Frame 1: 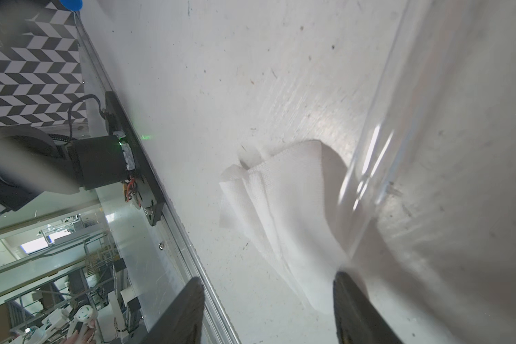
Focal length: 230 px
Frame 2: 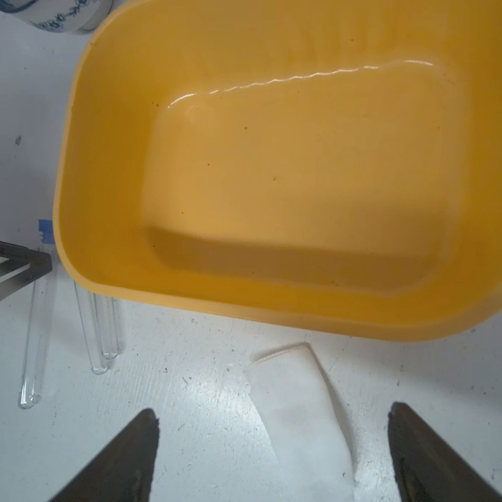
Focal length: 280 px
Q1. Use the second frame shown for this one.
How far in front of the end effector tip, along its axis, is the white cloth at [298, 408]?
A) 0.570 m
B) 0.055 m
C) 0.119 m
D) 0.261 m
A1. B) 0.055 m

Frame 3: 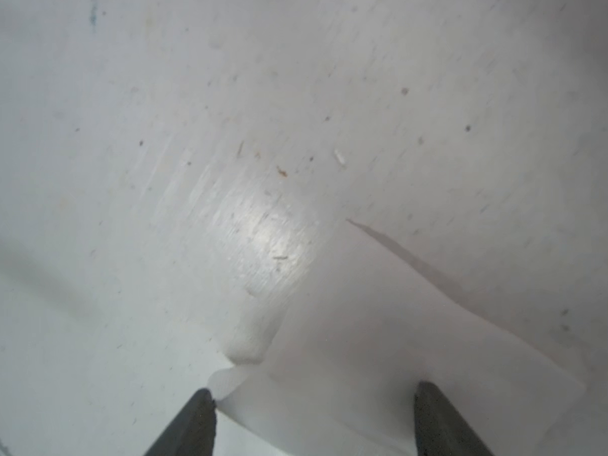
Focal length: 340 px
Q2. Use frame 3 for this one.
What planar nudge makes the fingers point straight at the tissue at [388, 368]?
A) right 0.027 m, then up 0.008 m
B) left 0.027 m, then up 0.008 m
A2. A) right 0.027 m, then up 0.008 m

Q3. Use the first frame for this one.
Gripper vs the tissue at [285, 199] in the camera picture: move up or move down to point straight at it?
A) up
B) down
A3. A) up

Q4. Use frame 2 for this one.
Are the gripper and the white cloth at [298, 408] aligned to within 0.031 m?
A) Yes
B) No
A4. B) No

